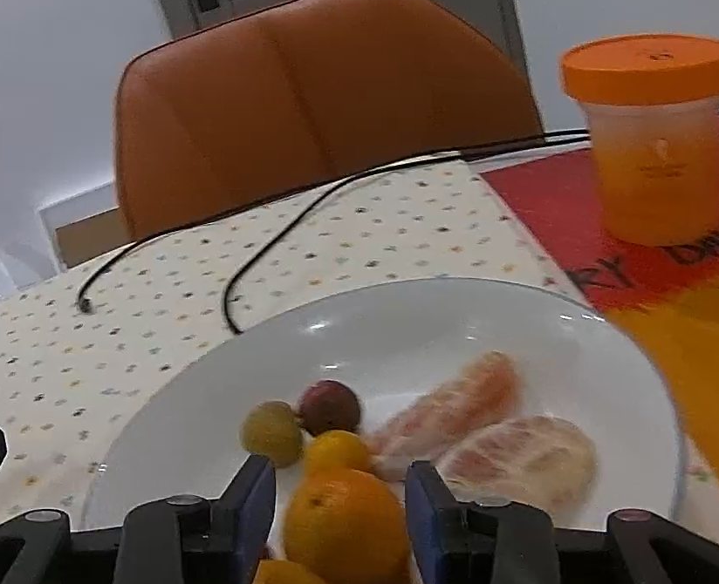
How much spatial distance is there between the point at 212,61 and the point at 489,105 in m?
0.31

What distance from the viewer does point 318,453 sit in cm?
22.5

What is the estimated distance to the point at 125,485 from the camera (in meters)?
0.23

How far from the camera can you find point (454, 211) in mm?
443

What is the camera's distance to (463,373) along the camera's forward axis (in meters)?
0.25

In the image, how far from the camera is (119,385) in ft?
1.16

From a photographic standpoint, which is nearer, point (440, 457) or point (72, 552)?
point (72, 552)

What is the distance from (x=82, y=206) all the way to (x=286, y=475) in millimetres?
1609

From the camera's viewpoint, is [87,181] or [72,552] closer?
[72,552]

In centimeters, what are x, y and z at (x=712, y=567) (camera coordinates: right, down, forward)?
(4.6, 3.5, 7.0)

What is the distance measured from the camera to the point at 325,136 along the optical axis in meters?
0.71

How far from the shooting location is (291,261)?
430 millimetres

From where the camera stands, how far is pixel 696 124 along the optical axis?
0.30m

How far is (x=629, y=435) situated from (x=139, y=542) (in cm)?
16.8

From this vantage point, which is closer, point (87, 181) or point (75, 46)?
point (75, 46)

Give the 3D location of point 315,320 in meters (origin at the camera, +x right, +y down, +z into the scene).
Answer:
(-0.020, 0.013, 0.293)

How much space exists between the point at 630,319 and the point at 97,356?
315mm

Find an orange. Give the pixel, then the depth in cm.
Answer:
(347, 531), 17.9 cm
